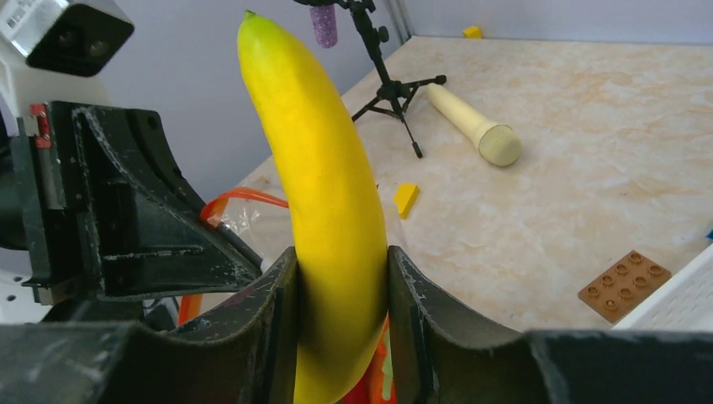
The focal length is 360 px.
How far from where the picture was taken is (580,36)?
585 millimetres

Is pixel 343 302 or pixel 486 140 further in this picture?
pixel 486 140

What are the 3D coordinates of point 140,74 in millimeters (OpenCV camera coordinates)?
(-357, -214, 595)

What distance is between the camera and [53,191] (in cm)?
17.0

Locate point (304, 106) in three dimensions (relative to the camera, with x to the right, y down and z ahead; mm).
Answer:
(-17, -32, 119)

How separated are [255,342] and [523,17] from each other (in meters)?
0.743

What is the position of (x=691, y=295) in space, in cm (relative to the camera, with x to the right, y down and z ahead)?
(22.2, 6.1, 23.9)

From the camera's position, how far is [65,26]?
16.9 cm

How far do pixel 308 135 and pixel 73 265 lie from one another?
15.4 centimetres

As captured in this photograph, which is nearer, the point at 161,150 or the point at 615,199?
the point at 161,150

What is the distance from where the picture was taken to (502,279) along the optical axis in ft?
1.173

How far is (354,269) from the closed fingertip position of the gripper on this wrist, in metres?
0.030

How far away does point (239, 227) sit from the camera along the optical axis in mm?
201

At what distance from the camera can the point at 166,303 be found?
536 millimetres

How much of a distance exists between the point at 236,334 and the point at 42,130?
17.3 cm

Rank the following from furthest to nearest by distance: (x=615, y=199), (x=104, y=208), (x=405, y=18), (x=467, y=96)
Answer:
1. (x=405, y=18)
2. (x=467, y=96)
3. (x=615, y=199)
4. (x=104, y=208)

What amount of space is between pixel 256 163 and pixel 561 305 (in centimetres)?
62.4

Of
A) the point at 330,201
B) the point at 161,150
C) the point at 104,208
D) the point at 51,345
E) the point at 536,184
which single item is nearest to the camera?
the point at 51,345

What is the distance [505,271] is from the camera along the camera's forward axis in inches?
14.23

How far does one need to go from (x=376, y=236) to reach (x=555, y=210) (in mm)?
330

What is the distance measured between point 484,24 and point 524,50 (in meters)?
0.136

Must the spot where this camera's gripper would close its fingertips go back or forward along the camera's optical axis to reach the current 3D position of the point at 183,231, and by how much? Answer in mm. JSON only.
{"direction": "forward", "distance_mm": 43}

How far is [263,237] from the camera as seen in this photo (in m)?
0.200

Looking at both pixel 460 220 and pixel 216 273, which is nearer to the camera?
pixel 216 273

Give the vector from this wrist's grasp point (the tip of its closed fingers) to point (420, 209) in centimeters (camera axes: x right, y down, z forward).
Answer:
(8.6, -1.4, 31.6)

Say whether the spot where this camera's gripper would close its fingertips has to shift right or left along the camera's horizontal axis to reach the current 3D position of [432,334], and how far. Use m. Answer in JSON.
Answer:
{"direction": "right", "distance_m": 0.018}

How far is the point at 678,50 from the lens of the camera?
0.467 metres
